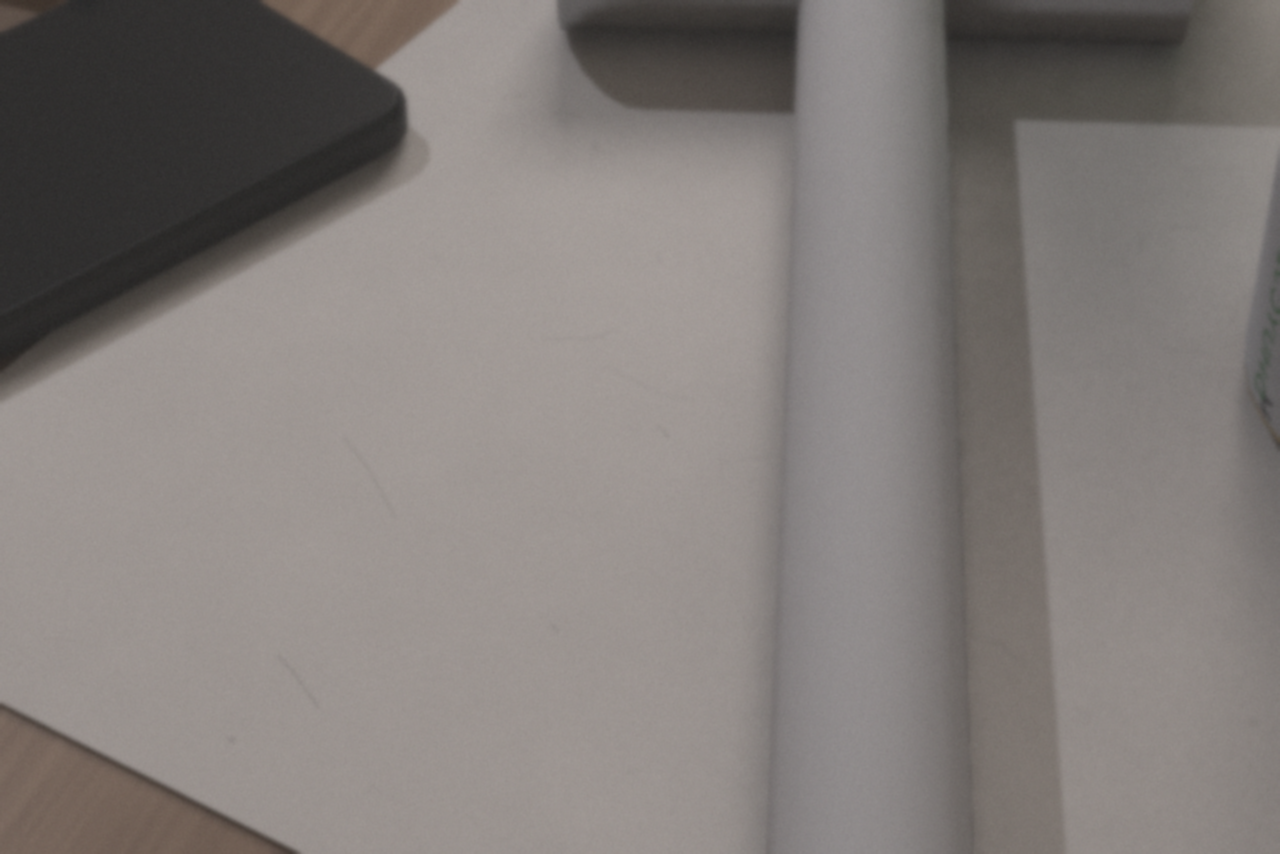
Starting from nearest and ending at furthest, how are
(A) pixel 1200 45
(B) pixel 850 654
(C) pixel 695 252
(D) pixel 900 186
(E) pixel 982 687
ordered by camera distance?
(B) pixel 850 654 → (E) pixel 982 687 → (D) pixel 900 186 → (C) pixel 695 252 → (A) pixel 1200 45

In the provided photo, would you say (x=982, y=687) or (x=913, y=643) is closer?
(x=913, y=643)

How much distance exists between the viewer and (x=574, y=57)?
47.2 centimetres

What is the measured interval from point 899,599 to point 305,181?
0.150 m

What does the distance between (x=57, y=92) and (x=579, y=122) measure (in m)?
0.089

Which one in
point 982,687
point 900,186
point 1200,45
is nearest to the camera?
point 982,687

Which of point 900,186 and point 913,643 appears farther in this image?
point 900,186

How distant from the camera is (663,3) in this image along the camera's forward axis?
0.463m

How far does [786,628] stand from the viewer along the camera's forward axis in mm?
337

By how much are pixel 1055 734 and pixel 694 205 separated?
0.127m

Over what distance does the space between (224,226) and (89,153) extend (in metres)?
0.028

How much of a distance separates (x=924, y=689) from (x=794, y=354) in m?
0.072

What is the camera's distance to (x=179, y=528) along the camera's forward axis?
0.380m

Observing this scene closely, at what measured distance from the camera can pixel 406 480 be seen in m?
0.387

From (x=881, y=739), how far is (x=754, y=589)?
59mm

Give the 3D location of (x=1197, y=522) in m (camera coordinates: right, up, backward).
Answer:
(0.080, -0.014, -0.379)

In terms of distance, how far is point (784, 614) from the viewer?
13.36 inches

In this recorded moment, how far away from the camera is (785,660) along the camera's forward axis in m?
0.332

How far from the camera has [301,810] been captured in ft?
1.115

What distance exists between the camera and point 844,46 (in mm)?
429

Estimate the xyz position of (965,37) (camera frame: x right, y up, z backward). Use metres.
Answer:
(0.058, 0.069, -0.468)

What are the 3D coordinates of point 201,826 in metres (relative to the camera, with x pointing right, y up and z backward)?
(-0.056, -0.051, -0.339)

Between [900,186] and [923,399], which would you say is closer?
[923,399]
